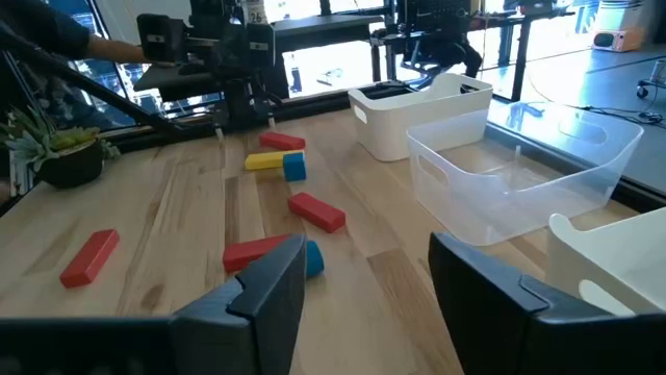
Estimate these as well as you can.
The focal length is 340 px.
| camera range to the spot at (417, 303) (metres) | 0.272 |
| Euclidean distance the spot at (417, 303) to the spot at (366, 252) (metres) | 0.076 |
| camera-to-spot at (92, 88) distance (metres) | 0.599 |
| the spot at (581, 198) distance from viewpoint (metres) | 0.331 |
